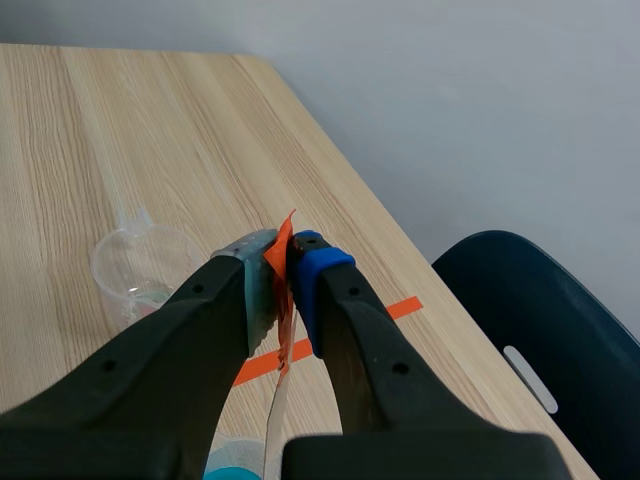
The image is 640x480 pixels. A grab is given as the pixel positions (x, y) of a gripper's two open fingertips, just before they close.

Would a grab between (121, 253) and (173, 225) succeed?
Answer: Yes

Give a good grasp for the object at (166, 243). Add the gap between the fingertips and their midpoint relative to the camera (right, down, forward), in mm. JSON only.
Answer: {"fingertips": [[156, 215], [176, 259]], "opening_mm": 64, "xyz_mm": [-171, -1, 419]}

